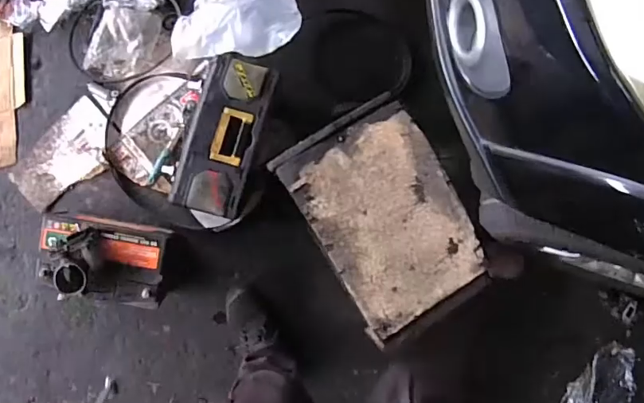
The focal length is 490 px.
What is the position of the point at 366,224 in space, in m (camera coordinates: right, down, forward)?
(0.098, 0.050, 1.085)

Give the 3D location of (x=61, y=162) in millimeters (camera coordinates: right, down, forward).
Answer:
(-668, -131, 1150)

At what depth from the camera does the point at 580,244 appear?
33.43 inches

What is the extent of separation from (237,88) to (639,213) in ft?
2.805

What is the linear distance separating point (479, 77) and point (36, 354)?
4.144ft

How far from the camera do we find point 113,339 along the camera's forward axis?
46.95 inches

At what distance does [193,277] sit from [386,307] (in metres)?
0.510

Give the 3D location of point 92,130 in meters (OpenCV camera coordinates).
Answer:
(-0.583, -0.208, 1.167)

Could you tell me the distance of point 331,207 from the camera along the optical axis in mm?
1070

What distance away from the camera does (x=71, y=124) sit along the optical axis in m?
1.157

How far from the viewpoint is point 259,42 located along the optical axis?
1.121m

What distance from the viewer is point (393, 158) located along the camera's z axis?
43.82 inches

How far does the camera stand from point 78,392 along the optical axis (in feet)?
3.808

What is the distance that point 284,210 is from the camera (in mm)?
1420

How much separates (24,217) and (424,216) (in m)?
1.021

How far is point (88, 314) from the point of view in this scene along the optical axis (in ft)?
3.850
